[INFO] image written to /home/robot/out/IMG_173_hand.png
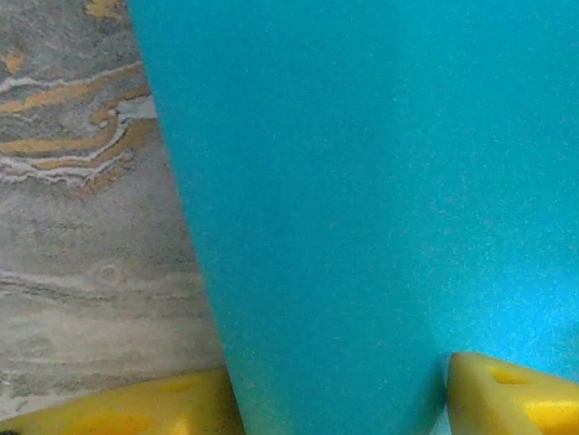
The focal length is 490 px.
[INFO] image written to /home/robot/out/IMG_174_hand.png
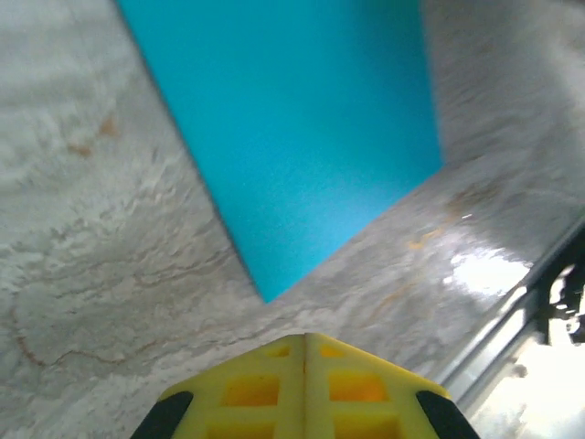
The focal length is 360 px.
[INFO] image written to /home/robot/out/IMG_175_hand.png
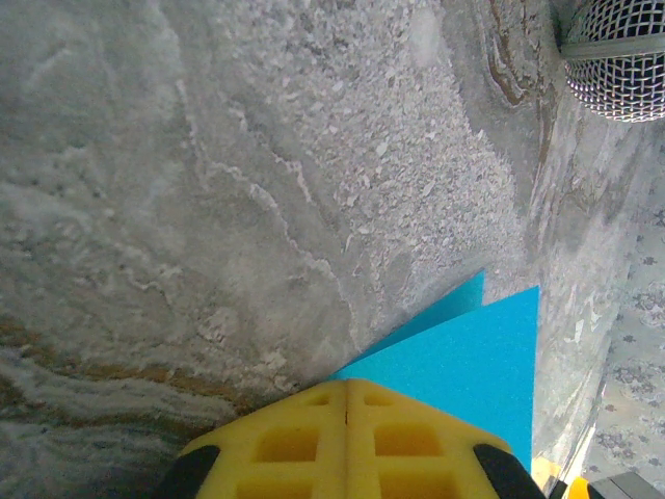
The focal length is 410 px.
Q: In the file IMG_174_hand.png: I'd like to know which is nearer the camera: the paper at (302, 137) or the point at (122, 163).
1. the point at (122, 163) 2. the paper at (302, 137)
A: 1.
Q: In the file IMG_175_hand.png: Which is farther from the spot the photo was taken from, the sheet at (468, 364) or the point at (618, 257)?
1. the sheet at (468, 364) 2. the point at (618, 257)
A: 2.
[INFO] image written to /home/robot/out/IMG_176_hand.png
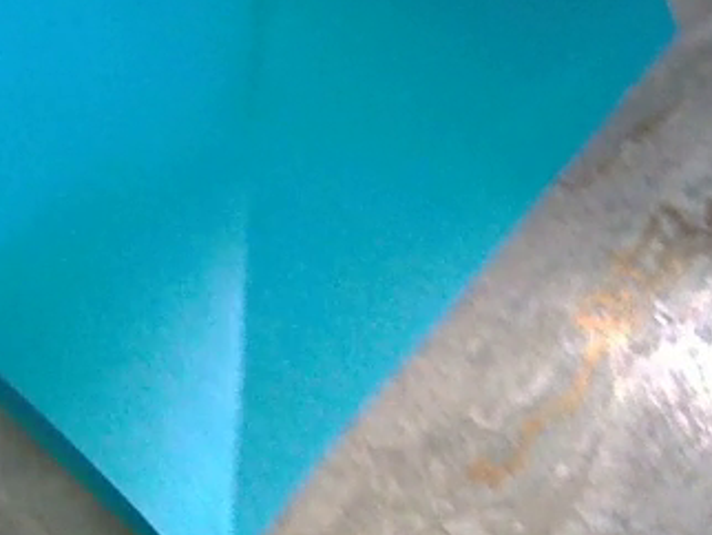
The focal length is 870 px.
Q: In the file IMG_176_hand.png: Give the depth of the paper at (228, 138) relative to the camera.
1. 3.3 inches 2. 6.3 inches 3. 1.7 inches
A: 1.
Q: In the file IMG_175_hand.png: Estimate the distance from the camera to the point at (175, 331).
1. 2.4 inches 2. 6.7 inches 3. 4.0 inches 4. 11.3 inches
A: 1.
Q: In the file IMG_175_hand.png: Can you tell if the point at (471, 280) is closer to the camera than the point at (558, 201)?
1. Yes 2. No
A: 1.
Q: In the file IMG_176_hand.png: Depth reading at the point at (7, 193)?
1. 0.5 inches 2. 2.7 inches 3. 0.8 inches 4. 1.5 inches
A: 2.
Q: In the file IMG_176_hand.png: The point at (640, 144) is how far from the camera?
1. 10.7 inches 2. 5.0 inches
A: 2.
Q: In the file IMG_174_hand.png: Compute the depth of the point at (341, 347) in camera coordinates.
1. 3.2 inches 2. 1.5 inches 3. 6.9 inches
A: 1.
